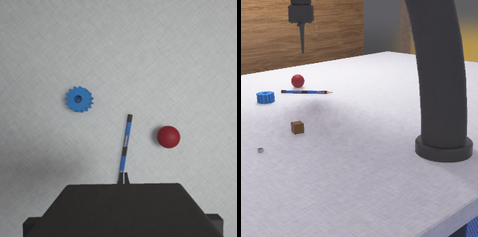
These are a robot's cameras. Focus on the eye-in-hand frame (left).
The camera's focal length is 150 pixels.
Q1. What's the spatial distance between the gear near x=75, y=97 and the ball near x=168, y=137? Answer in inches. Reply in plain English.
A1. As the crow flies, the gear near x=75, y=97 to the ball near x=168, y=137 is 6.1 inches.

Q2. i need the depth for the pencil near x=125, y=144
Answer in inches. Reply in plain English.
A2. Measured from the camera, the pencil near x=125, y=144 is 9.7 inches away.

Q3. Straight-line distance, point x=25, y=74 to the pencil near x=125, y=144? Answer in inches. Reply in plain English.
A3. A string stretched from point x=25, y=74 to the pencil near x=125, y=144 would measure 8.1 inches.

